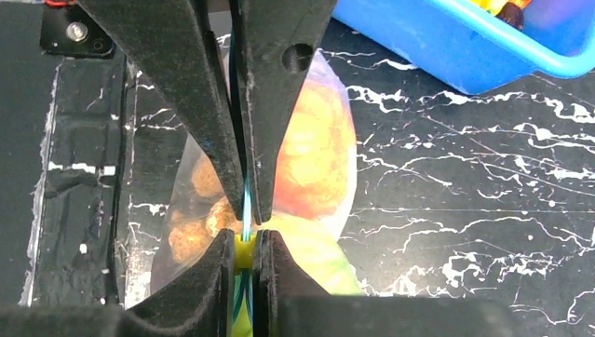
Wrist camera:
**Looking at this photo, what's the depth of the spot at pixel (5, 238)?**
0.335 m.

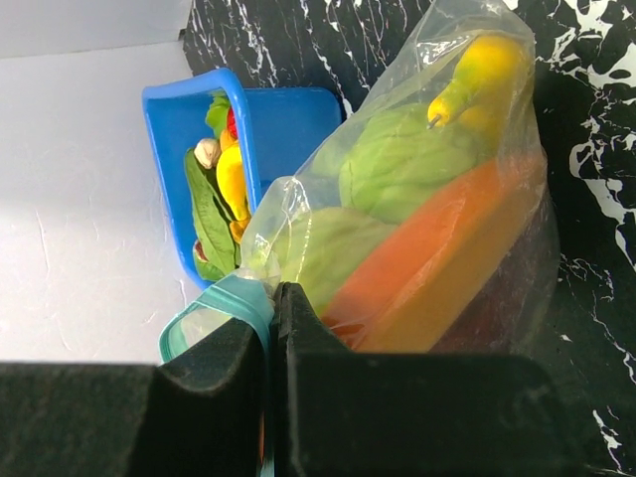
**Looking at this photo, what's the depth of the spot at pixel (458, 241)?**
0.169 m.

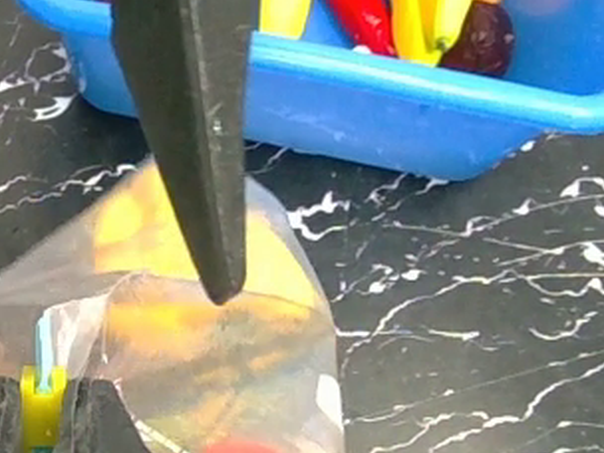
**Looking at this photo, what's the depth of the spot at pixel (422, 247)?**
0.525 m.

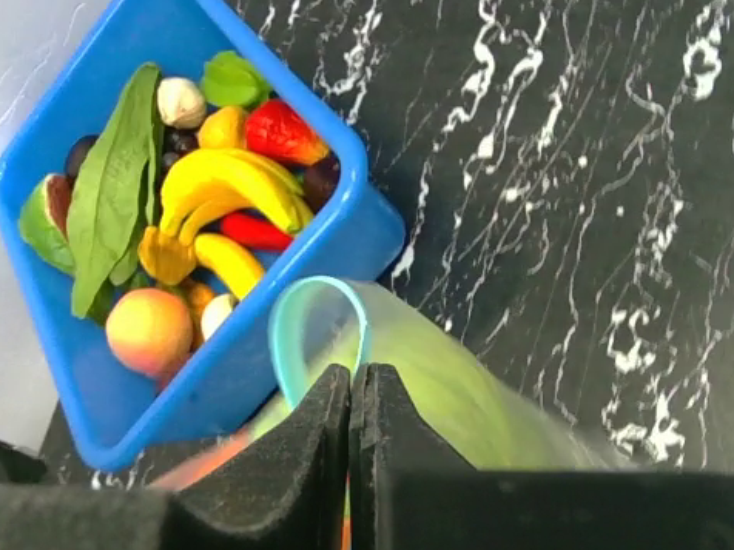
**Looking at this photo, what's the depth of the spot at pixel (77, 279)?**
0.585 m.

